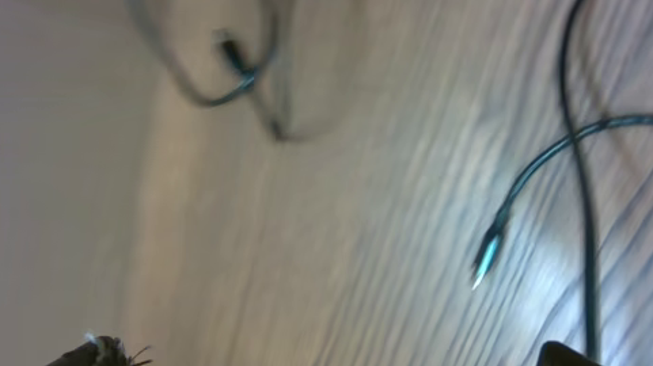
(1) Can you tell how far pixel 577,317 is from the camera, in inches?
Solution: About 8.9 inches.
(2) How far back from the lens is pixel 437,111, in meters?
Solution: About 0.266 meters.
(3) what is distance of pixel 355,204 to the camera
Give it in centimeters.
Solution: About 30.4 centimeters.
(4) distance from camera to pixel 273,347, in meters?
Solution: About 0.356 meters.
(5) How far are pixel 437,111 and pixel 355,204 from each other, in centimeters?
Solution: About 8.4 centimeters.
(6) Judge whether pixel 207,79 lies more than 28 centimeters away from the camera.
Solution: Yes.
